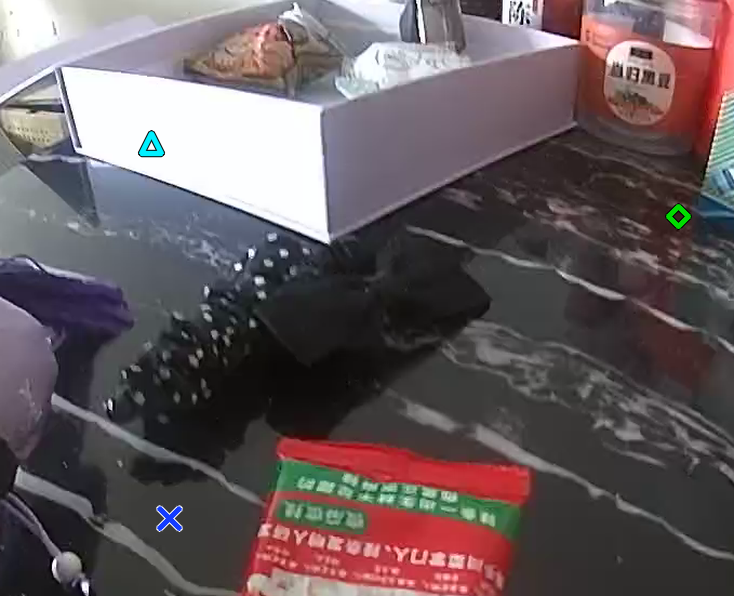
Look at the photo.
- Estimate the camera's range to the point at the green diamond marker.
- 32.2 cm
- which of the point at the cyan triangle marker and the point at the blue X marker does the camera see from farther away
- the point at the cyan triangle marker
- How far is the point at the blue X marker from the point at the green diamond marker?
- 28.6 cm
